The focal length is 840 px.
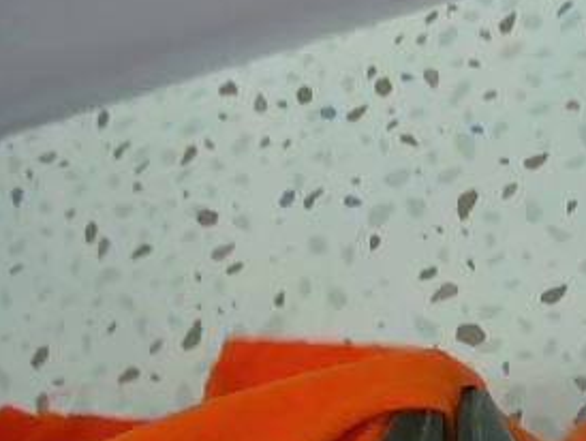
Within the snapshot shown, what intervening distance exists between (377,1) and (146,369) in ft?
1.177

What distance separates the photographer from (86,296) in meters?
0.724

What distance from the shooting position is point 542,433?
49.9 cm

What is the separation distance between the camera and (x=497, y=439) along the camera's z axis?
108 mm

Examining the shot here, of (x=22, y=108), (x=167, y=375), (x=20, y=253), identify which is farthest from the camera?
(x=22, y=108)

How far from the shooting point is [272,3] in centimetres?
75.7

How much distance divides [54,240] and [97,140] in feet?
0.330

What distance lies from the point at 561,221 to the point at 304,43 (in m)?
0.297

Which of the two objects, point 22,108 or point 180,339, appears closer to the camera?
point 180,339

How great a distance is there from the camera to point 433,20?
2.306ft

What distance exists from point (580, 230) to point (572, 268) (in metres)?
0.030

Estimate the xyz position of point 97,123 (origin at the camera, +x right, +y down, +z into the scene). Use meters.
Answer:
(-0.172, -0.086, 0.819)

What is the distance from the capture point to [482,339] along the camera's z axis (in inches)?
21.60

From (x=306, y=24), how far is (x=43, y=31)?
0.225m

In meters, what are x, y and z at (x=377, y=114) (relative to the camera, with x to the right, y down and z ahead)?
(0.068, -0.084, 0.681)

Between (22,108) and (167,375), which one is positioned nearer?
(167,375)

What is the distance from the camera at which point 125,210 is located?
750 millimetres

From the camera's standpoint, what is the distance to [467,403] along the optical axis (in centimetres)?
12.7

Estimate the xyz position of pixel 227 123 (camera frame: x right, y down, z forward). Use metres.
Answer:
(-0.052, -0.081, 0.748)

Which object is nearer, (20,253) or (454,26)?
(454,26)

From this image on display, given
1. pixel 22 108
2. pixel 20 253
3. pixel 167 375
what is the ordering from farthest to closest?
pixel 22 108 > pixel 20 253 > pixel 167 375

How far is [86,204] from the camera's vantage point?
775 millimetres

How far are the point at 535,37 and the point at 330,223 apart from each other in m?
0.216
